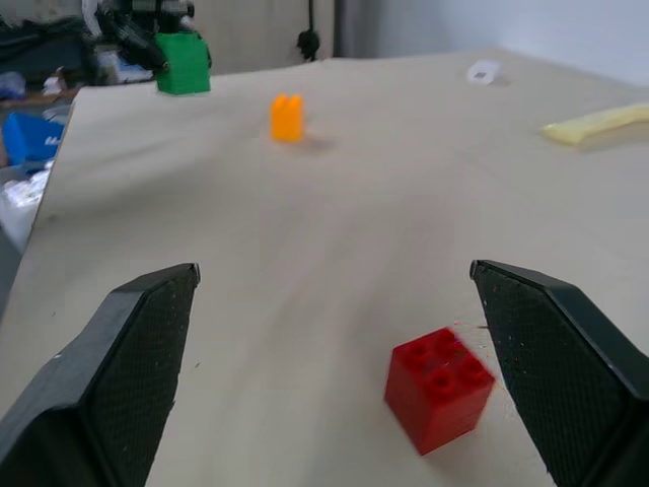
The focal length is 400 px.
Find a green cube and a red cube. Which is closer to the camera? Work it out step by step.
Green cube: at (186, 50), depth ≈ 33.2 cm
Red cube: at (438, 390), depth ≈ 15.0 cm
Compare the depths: 15.0 < 33.2
Closer to the camera: red cube
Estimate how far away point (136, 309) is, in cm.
7.1
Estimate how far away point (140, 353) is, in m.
0.069
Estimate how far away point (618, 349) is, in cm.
6.2
